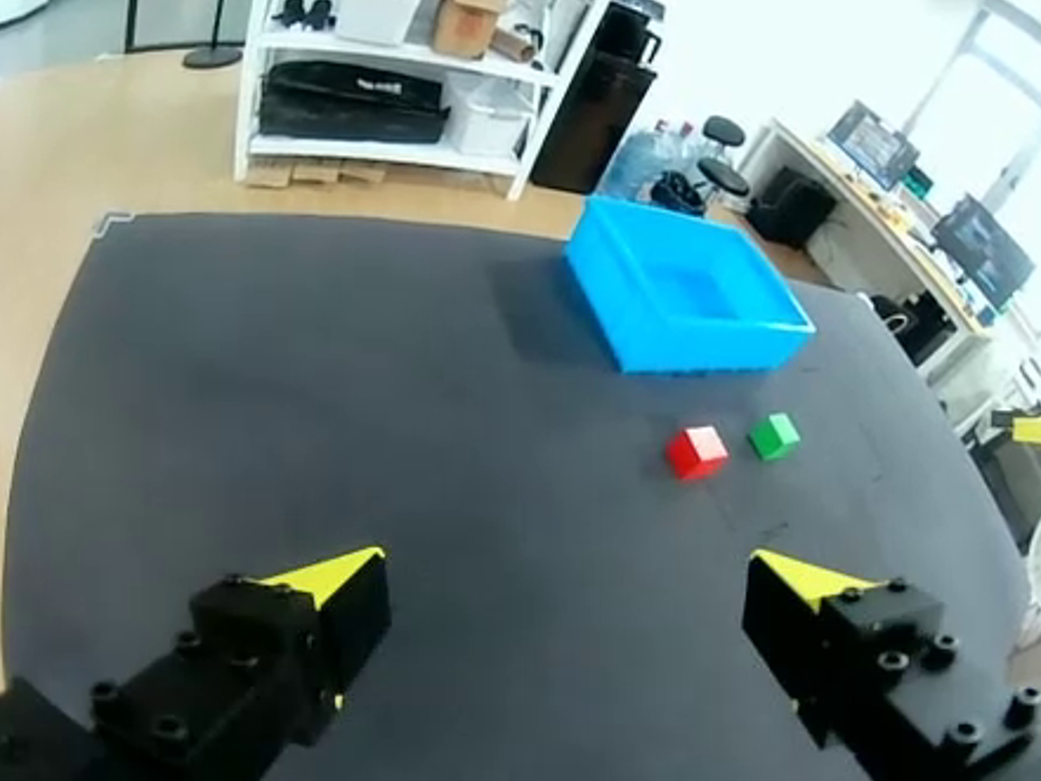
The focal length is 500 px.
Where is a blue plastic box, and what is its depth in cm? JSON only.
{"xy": [688, 296], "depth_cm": 53.7}
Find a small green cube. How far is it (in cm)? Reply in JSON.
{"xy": [775, 437], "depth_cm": 41.0}
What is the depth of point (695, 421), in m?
0.413
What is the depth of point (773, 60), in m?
2.137
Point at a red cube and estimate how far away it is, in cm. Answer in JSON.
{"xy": [697, 449], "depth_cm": 35.5}
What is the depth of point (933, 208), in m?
2.522
